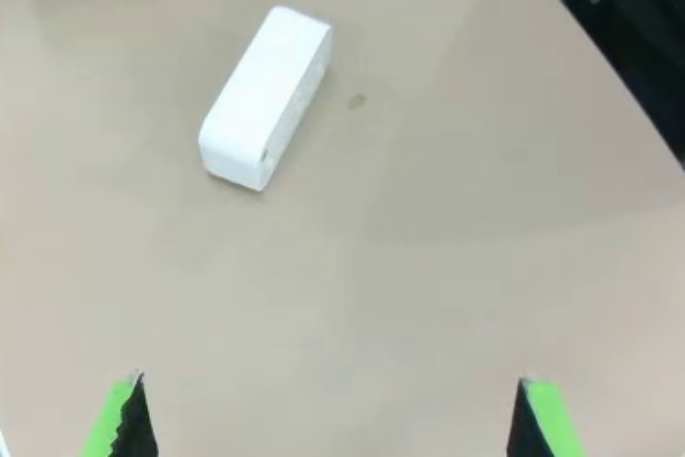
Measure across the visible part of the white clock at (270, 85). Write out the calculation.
True size ≈ 13.7 cm
Edges: (222, 177), (307, 17)
Size in pixels = √((307 - 222)² + (177 - 17)²) = 181 px
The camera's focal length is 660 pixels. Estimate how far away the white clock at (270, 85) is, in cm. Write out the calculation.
Distance from the camera = focal length × true size / size in pixels = 660 × 13.7 / 181 = 50.0 cm
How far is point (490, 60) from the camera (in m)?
0.561
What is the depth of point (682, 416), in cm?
43.6
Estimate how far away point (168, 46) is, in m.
0.565
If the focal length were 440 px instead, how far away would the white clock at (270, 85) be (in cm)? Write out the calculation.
Distance from the camera = focal length × true size / size in pixels = 440 × 13.7 / 181 = 33.3 cm
